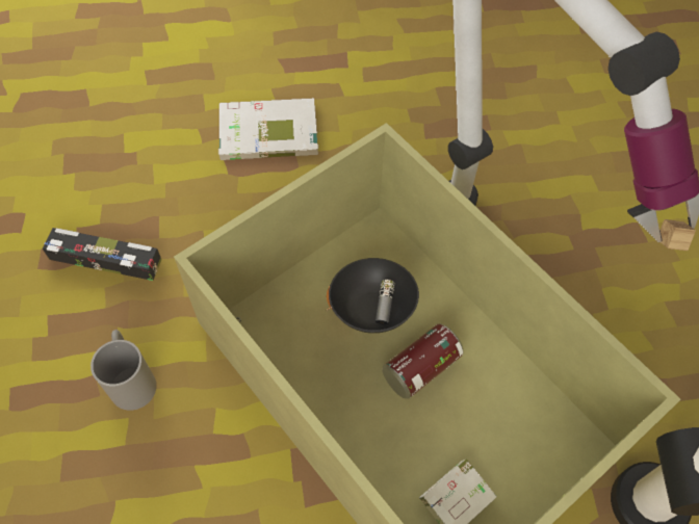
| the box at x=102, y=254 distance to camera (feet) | 4.2 |
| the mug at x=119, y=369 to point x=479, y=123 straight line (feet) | 2.3 |
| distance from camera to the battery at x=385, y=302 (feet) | 3.9 |
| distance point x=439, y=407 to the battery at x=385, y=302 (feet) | 0.6 |
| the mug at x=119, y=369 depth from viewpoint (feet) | 4.0 |
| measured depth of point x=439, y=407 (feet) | 3.9 |
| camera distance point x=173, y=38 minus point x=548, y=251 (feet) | 0.8 |
